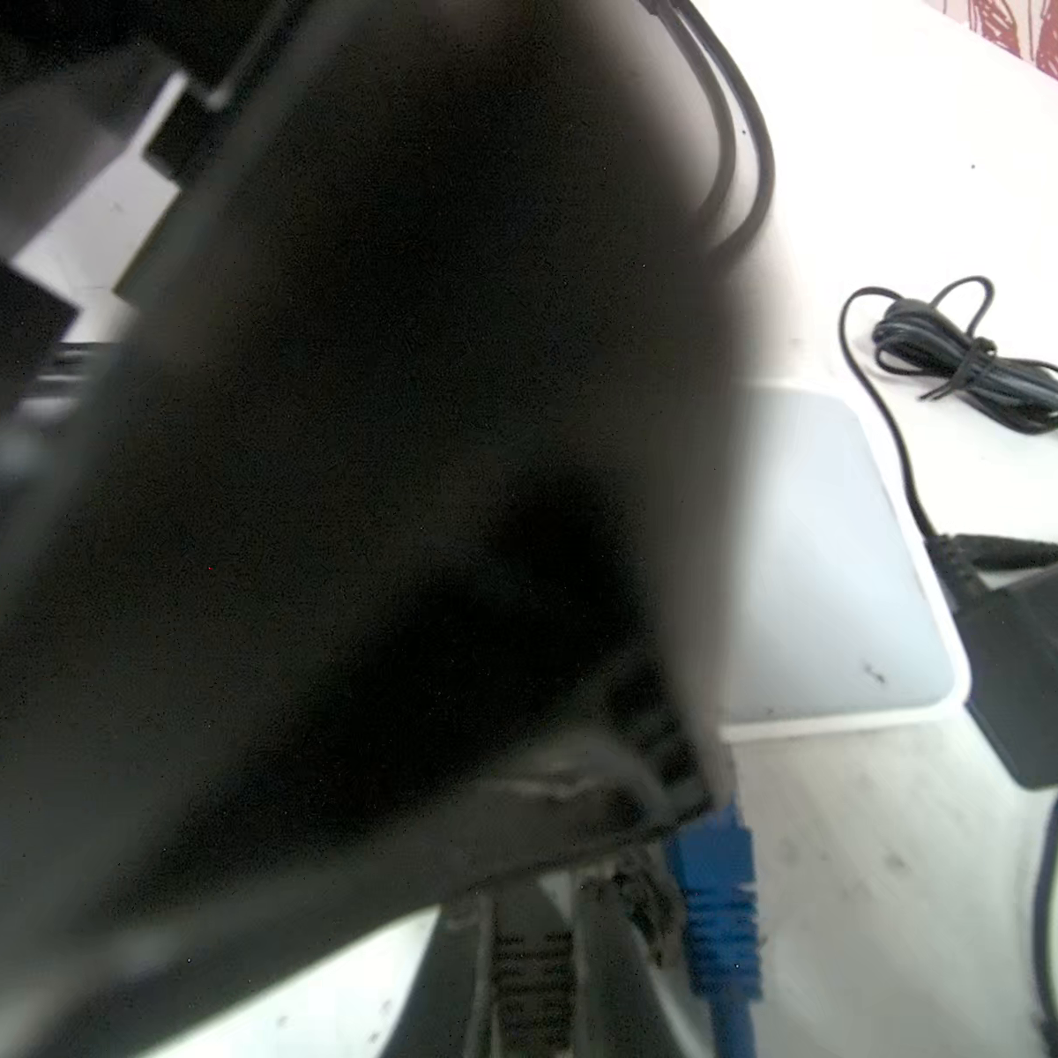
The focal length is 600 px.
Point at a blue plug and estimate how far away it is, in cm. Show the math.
Location: (717, 902)
Edges: (684, 940), (758, 925)
Size in the image = sqrt((758 - 684)^2 + (940 - 925)^2) = 76 px
True size ≈ 1.1 cm
Depth = focal length * true size / size in the image = 600 * 1.1 / 76 = 8.7 cm
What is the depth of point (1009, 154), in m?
0.28
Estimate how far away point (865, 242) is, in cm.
22.2
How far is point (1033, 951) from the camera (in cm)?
10.8
